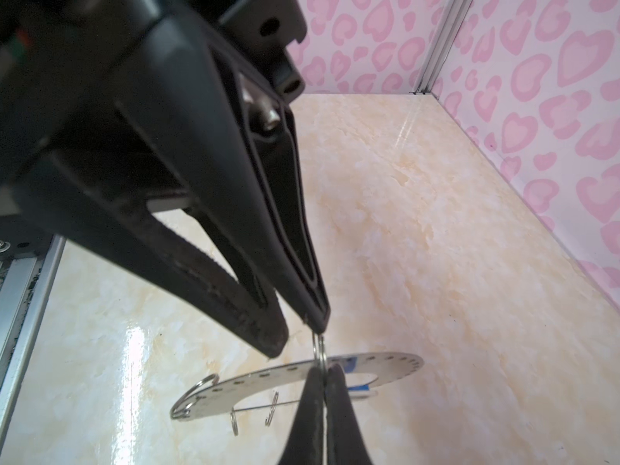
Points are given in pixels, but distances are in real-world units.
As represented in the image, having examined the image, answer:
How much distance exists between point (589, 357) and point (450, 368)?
0.197 metres

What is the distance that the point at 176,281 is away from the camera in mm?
74

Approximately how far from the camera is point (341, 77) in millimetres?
664

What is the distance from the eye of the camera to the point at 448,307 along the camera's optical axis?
1.083 ft

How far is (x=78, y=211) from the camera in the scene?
0.064 metres

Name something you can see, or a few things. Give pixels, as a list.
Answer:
- key ring [321, 351]

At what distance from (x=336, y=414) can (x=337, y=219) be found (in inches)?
13.04

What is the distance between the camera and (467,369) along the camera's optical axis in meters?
0.289

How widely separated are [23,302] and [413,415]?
41.8 centimetres

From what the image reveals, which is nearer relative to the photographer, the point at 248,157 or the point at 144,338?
the point at 248,157

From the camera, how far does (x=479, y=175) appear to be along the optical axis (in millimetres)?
496

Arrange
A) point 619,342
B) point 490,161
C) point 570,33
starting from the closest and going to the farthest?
1. point 619,342
2. point 570,33
3. point 490,161

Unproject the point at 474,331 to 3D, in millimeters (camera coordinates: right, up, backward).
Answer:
(207, -116, -316)

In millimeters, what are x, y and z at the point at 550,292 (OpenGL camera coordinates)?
(351, -82, -361)

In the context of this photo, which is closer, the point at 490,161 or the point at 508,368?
the point at 508,368

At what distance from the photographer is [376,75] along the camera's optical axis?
0.676 m

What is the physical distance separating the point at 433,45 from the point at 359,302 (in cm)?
64.9

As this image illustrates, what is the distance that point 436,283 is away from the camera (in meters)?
0.349
